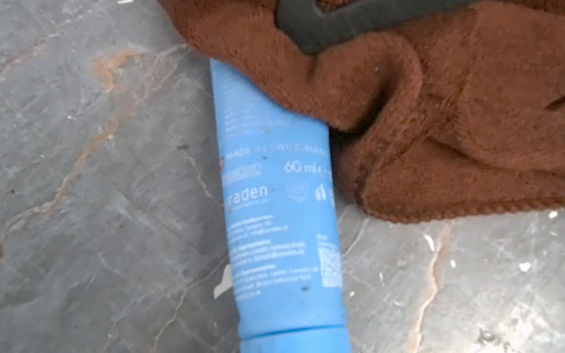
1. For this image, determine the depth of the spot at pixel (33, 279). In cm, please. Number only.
12.4
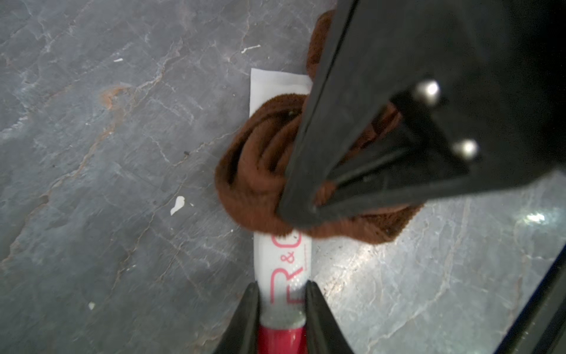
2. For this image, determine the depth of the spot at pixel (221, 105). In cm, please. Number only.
13.7
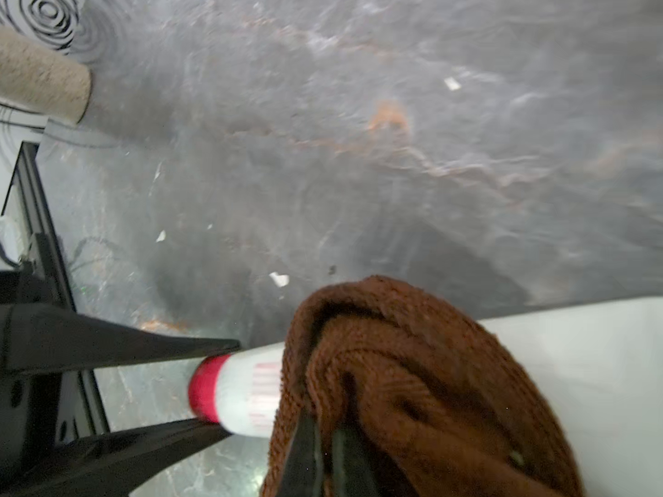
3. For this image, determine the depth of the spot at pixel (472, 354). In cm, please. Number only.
7.7
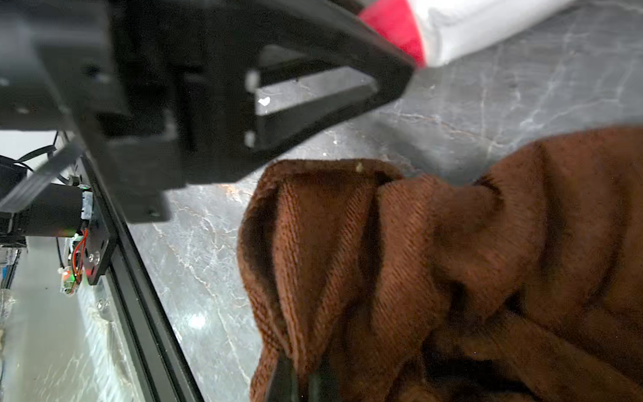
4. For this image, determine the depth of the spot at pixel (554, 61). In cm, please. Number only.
11.7
